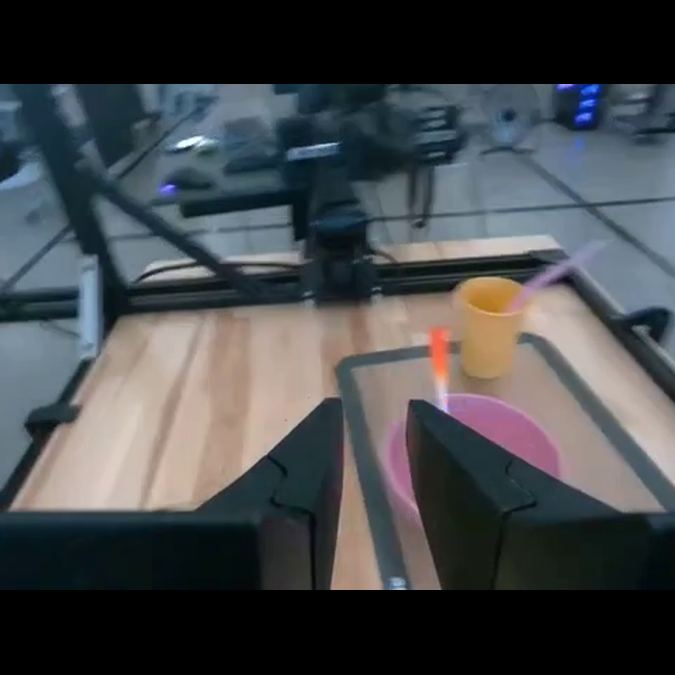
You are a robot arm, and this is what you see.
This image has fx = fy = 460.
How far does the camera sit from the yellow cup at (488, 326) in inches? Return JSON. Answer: {"value_in": 20.2}
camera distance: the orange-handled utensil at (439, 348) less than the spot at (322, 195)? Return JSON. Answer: {"value": true}
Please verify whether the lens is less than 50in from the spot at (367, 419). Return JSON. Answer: {"value": true}
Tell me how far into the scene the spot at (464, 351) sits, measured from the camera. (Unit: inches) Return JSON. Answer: {"value_in": 22.2}
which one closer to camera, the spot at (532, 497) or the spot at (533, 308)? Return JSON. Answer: {"value": "spot at (532, 497)"}
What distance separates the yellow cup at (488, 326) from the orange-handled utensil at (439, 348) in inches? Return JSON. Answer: {"value_in": 3.6}
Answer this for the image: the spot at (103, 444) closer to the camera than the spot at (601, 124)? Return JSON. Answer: {"value": true}
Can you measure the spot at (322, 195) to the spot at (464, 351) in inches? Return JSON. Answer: {"value_in": 11.6}
